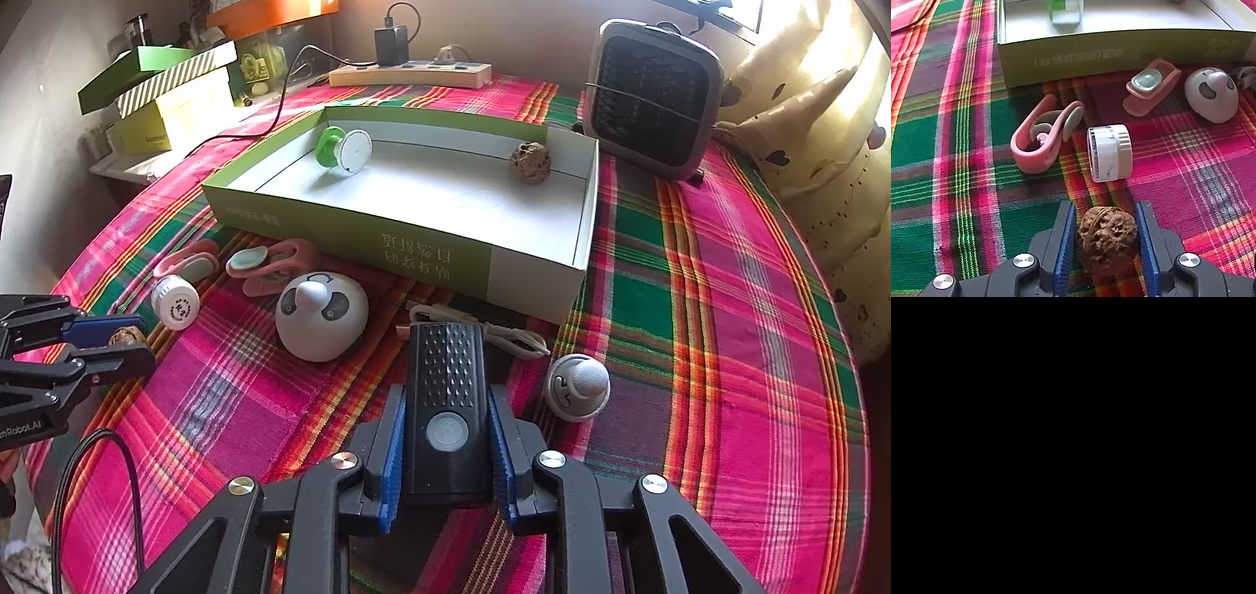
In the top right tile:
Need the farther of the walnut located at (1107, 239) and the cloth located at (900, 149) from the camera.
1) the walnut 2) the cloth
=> 2)
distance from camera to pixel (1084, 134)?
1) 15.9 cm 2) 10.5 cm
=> 1)
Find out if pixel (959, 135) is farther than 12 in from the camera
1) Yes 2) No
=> 2)
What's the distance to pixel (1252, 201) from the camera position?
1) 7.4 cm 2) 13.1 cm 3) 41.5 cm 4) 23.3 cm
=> 2)
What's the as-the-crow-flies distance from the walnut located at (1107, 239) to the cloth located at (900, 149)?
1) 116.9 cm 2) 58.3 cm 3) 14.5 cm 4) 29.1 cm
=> 3)
